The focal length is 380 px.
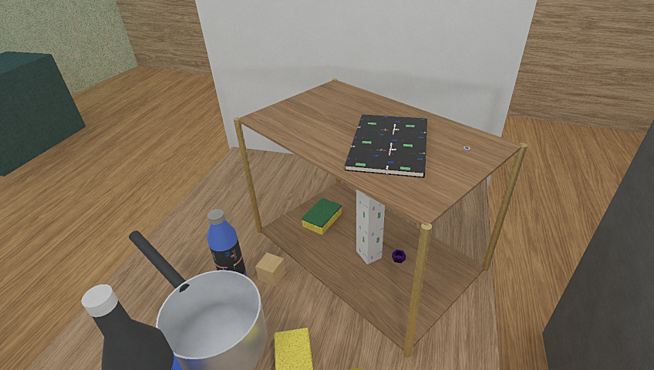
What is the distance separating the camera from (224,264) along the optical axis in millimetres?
746

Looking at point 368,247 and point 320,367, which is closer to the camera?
point 320,367

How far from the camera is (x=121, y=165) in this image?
95.56 inches

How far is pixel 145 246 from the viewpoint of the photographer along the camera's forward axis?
28.57 inches

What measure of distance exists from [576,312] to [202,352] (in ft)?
3.489

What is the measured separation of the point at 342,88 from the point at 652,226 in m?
0.731

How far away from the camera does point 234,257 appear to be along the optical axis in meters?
0.748

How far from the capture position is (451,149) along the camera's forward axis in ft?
2.013

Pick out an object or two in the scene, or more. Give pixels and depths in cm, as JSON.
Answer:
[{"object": "block", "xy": [271, 269], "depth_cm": 76.2}, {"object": "box", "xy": [369, 227], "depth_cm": 74.7}, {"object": "sponge", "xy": [321, 216], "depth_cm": 89.7}, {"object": "bottle", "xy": [224, 243], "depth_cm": 71.6}]

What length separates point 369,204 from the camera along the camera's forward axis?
710mm

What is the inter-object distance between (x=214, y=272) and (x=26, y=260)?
1.641m

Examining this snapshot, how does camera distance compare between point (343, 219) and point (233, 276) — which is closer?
point (233, 276)

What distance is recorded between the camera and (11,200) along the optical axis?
7.131 feet

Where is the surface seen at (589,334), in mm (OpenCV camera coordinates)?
(709, 405, 1023)

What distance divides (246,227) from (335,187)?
0.862 ft

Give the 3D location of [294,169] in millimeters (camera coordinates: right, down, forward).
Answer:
(-97, -44, 1119)

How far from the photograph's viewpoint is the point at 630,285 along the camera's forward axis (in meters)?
0.864

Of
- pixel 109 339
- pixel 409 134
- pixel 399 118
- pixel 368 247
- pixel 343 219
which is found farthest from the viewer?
pixel 343 219
